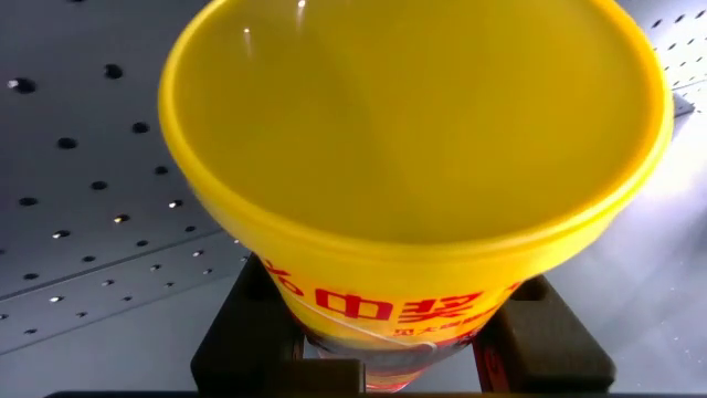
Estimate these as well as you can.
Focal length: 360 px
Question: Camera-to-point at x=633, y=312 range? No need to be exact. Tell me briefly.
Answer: It's about 0.26 m away.

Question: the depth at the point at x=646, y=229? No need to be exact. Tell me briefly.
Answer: That's 0.31 m.

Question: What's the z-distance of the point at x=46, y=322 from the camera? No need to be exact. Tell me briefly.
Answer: Its depth is about 0.21 m.

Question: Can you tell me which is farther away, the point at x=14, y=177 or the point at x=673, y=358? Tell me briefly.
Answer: The point at x=673, y=358 sits farther back.

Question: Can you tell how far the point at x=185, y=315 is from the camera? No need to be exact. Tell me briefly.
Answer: Estimated at 0.23 m.

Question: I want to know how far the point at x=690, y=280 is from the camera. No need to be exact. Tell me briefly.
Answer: Depth: 0.28 m.

